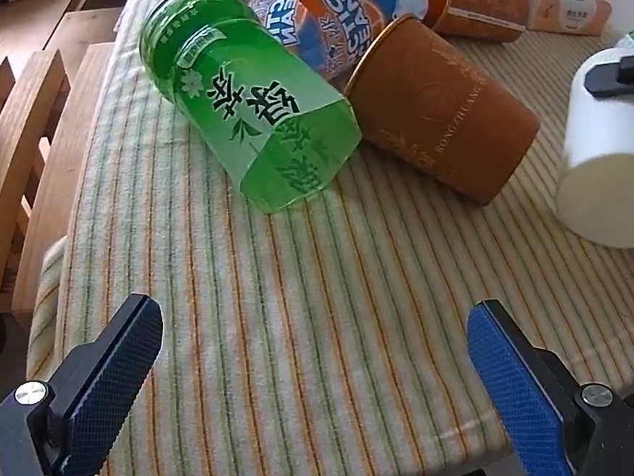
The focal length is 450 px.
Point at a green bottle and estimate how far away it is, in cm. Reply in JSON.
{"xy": [274, 124], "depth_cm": 16.6}
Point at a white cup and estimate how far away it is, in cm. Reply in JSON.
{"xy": [622, 193], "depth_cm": 18.2}
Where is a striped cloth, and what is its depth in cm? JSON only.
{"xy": [311, 374], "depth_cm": 15.5}
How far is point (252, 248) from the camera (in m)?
0.192
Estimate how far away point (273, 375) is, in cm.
15.3
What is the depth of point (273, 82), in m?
0.180
